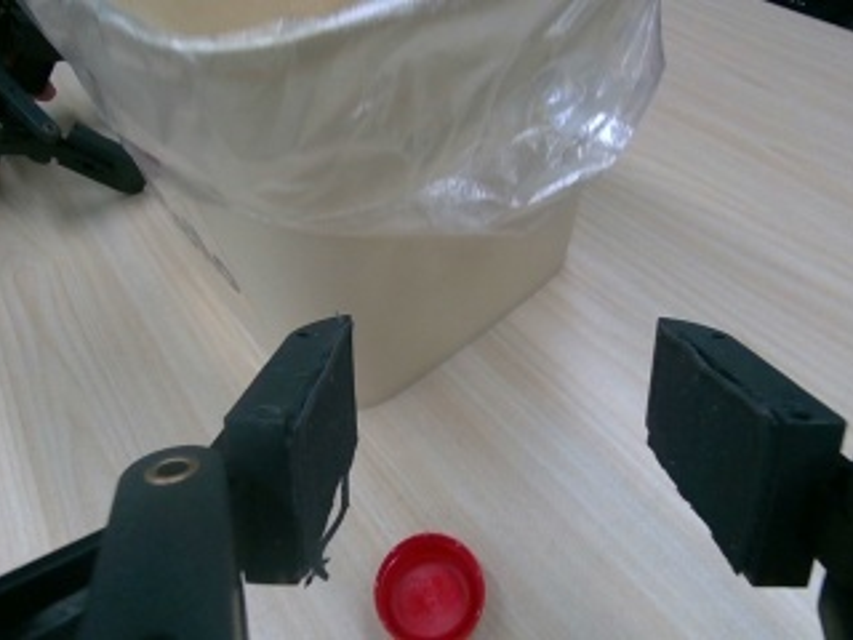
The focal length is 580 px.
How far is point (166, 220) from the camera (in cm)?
29.7
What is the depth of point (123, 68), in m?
0.120
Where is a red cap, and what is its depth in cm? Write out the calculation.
Pixel: (430, 580)
Edges: (374, 586), (483, 586)
Apparent span = 483 - 374 = 109 px
Real span: about 3.3 cm
Depth = focal length * real span / apparent span = 580 * 3.3 / 109 = 17.6 cm
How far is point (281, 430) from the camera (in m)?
0.068
